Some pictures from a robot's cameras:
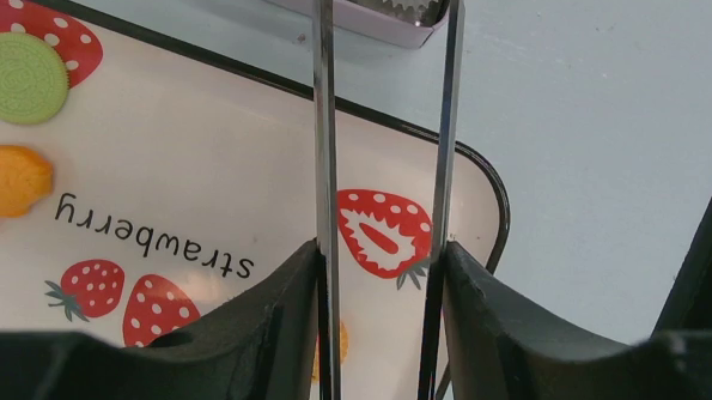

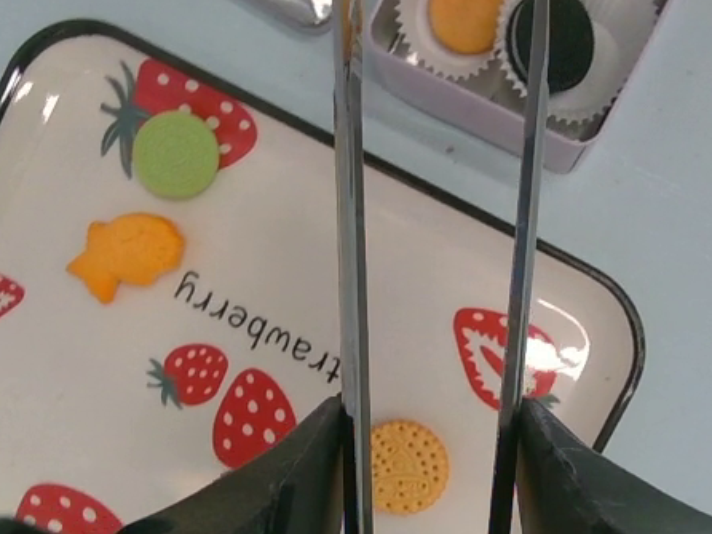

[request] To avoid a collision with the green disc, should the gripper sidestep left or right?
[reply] Right.
